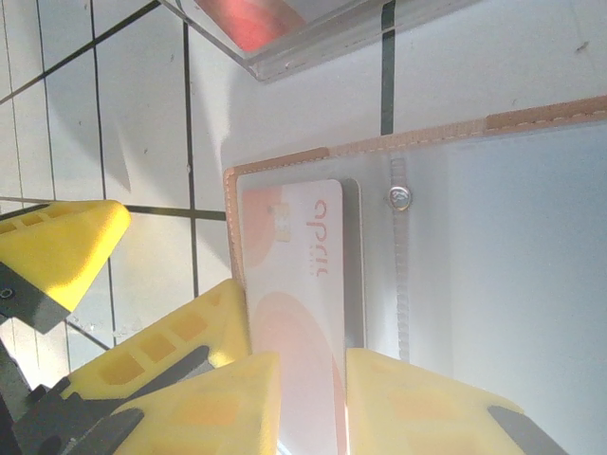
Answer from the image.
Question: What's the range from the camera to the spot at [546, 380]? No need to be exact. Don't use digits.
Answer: eighty-three millimetres

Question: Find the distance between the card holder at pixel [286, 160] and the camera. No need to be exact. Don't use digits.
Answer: one hundred thirty-two millimetres

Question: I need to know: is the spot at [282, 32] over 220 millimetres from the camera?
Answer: no

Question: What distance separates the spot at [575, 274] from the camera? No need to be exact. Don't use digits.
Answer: seventy-seven millimetres

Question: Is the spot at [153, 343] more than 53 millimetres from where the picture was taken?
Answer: yes

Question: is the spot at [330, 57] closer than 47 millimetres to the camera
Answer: no

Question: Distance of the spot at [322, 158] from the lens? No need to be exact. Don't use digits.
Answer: one hundred nineteen millimetres

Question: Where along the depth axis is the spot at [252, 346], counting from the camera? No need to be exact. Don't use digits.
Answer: one hundred twenty-eight millimetres

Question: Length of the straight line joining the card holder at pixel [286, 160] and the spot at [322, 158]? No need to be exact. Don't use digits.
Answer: eighteen millimetres

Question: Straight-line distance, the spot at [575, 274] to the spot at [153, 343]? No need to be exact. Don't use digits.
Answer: one hundred fourteen millimetres

